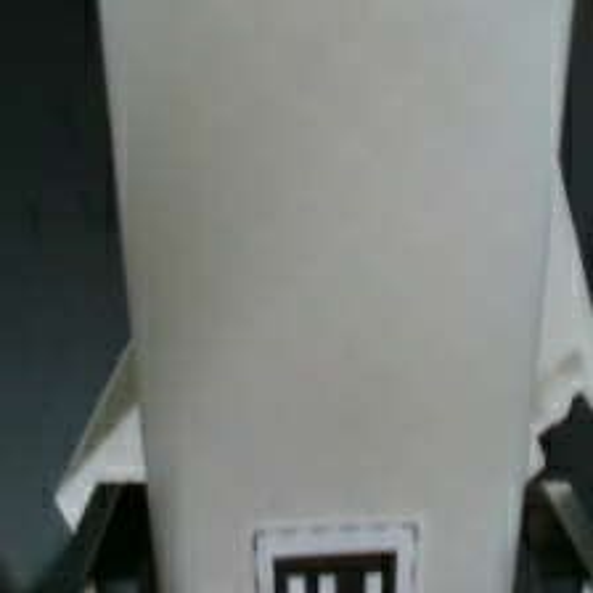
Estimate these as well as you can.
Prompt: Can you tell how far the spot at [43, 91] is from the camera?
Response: 21.8 cm

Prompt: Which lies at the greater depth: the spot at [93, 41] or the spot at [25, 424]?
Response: the spot at [25, 424]

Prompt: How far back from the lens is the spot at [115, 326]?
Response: 24.1 cm

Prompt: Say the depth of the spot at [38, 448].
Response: 25.8 cm

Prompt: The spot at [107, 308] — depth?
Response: 23.9 cm

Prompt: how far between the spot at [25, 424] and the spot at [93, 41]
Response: 13.9 cm

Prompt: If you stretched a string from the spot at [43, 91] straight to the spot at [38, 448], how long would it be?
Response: 12.3 cm

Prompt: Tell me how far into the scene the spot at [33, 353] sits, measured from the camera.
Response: 24.6 cm

